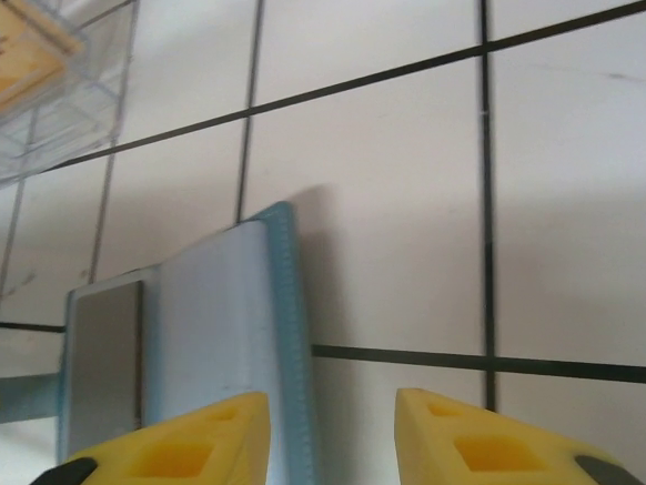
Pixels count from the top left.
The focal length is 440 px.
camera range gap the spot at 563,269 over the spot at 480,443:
49 millimetres
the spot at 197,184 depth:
202 millimetres
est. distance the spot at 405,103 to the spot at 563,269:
76 millimetres
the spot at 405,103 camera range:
154 millimetres
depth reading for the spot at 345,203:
159 millimetres
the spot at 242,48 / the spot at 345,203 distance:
101 millimetres
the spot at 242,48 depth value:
206 millimetres
